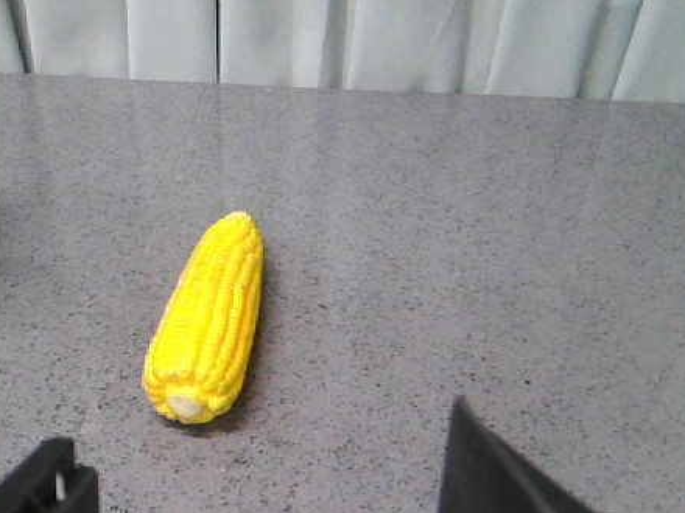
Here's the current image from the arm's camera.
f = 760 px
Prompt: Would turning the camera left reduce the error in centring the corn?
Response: yes

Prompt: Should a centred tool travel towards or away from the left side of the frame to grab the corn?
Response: towards

